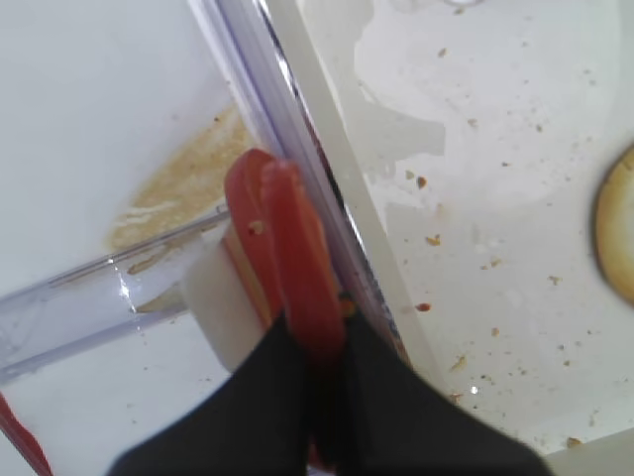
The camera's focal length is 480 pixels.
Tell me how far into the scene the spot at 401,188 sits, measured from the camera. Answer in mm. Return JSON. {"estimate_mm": 184}
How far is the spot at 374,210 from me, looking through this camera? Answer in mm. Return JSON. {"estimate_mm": 187}
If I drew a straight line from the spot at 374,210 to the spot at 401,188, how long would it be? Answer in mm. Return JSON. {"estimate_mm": 13}
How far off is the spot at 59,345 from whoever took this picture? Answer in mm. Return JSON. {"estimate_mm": 212}
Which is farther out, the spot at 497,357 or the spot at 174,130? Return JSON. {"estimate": "spot at 497,357"}
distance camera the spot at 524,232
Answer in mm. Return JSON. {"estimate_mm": 190}
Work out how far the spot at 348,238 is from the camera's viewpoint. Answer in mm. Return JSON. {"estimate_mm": 186}
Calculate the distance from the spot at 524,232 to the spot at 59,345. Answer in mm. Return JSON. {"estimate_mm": 200}
